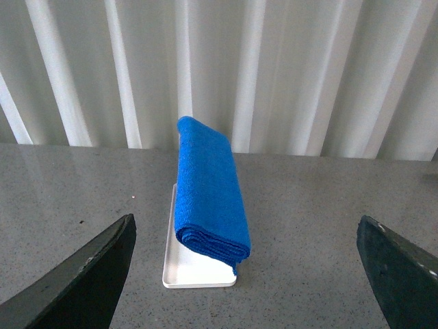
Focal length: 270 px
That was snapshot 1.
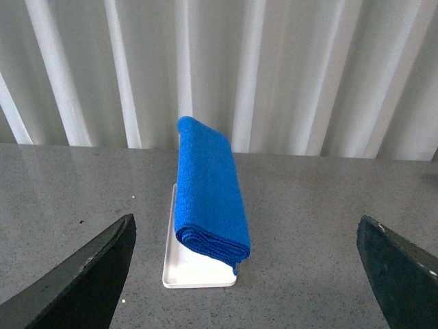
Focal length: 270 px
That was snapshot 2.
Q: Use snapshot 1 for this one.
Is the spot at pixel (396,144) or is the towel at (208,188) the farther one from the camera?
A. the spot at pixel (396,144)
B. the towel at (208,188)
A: A
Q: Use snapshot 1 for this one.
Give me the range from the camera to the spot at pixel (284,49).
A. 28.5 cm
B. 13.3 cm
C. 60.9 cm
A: C
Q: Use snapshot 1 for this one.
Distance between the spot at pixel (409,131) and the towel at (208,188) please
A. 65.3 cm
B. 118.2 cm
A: A
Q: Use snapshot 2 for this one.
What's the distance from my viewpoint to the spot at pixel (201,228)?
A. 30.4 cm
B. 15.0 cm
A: A
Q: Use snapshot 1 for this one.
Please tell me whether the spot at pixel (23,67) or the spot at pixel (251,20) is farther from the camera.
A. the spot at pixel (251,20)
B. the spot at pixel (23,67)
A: B
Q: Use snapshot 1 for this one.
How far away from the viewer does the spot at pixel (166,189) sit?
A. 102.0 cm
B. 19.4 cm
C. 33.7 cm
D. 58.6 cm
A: D
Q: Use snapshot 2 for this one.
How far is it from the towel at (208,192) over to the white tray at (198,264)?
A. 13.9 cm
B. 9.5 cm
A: A
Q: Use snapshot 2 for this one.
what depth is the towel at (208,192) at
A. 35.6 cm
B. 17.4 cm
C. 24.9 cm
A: A
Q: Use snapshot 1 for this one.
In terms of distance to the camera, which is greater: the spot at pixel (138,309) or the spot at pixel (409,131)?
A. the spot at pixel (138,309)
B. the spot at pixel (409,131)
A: B
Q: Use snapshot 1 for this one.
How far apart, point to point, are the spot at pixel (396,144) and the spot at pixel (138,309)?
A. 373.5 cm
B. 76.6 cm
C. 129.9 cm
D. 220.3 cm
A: B
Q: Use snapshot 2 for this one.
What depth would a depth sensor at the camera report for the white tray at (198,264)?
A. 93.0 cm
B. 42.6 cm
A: B
